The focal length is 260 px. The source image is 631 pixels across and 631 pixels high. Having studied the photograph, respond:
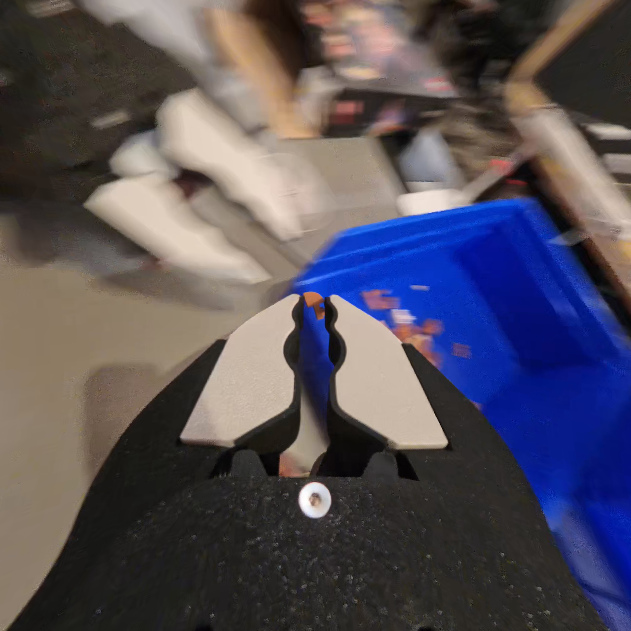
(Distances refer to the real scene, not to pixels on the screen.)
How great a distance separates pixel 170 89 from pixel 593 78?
1.574 ft

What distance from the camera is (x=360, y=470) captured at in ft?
0.71

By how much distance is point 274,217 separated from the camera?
6.38 inches

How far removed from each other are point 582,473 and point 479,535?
0.720 ft

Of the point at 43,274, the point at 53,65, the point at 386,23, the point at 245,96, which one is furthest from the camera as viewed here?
the point at 386,23

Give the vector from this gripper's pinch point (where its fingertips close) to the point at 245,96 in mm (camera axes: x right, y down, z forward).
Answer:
(-82, -250, 168)

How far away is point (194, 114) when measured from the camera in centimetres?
13.7

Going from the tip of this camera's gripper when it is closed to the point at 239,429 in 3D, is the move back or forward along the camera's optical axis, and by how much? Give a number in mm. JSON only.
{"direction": "back", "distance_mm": 79}

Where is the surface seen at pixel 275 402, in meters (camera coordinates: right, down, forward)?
(-0.011, 0.024, 0.073)

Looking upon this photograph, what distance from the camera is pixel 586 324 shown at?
29.3 cm

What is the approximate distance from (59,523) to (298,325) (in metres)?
0.20

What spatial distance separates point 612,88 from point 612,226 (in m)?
0.16

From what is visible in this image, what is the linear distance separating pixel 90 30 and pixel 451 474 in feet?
0.70

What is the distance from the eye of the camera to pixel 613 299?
3.705 feet

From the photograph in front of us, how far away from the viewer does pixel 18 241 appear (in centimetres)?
20.9

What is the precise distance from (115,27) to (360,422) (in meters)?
0.19

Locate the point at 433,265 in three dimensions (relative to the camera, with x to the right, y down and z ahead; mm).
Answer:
(160, -68, 360)

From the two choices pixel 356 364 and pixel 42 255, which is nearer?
pixel 356 364

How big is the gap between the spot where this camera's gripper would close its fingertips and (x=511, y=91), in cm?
47.5

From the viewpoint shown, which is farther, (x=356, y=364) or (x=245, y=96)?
(x=245, y=96)

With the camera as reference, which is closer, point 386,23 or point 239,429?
point 239,429

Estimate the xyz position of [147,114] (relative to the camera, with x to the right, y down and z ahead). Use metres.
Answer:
(-0.084, -0.100, 0.132)

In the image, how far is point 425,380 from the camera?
81 millimetres

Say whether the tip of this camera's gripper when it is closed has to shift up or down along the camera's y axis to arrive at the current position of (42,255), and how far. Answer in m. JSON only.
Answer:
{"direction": "up", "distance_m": 0.040}

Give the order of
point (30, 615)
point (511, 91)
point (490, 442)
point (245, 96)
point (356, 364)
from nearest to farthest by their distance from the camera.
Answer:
point (30, 615) < point (490, 442) < point (356, 364) < point (245, 96) < point (511, 91)

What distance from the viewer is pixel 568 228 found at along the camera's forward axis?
133.8 centimetres

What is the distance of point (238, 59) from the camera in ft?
1.27
